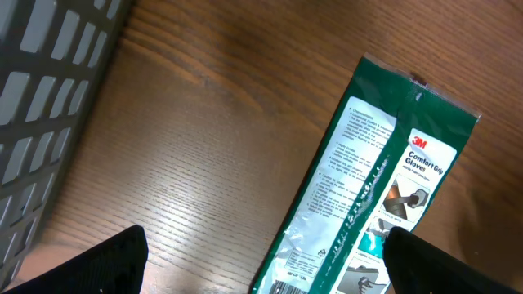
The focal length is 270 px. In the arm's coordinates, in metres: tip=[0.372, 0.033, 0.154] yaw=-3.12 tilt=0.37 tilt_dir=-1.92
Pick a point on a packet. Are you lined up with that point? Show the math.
Packet: at (398, 133)
Going straight down, the gripper lands at: (238, 164)
Error right in the image ≈ 0.156 m
Error up in the image ≈ 0.031 m
Image right, in the arm's axes = (cos(yaw), sin(yaw)) = (cos(-3.12), sin(-3.12)) = (-1.000, -0.022)
Image up, in the arm's axes = (-sin(yaw), cos(yaw)) = (0.022, -1.000)
Move = error right × image right + error up × image up = 0.156 × (-1.000, -0.022) + 0.031 × (0.022, -1.000) = (-0.155, -0.034) m
New position = tip + move = (0.372, 0.033) + (-0.155, -0.034) = (0.217, -0.001) m
Length of the move = √((-0.155)² + (-0.034)²) = 0.159 m
Lined up (within 0.02 m)? 0.159 ≥ 0.02, so no
